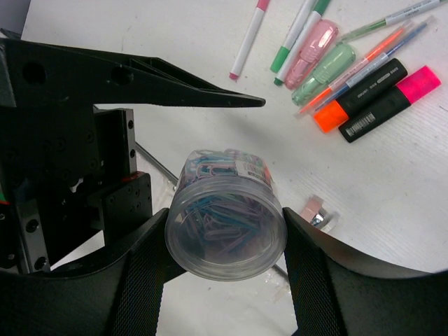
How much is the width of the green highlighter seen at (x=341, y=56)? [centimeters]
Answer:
2.5
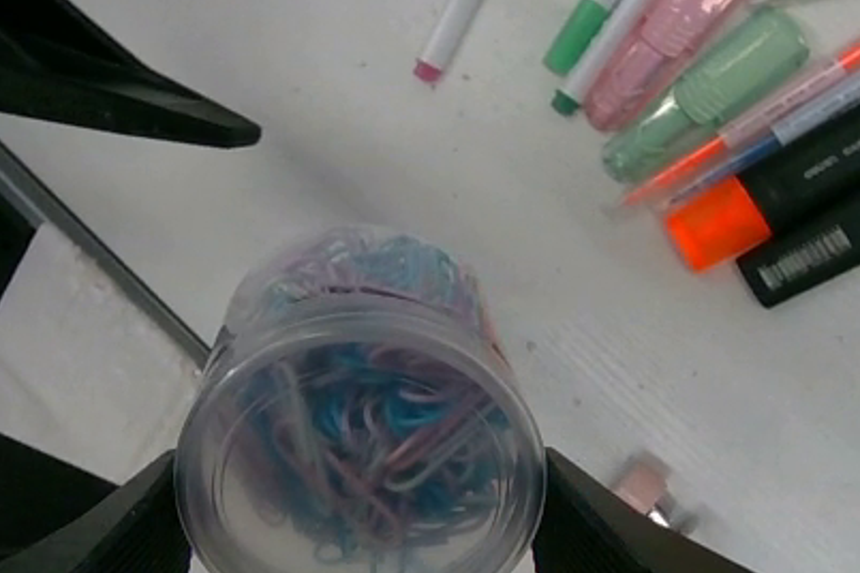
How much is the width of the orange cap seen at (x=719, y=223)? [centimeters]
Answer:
3.3
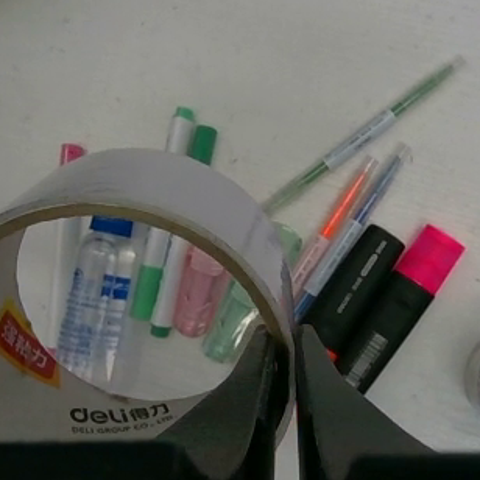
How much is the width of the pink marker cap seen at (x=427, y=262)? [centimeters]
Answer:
2.7
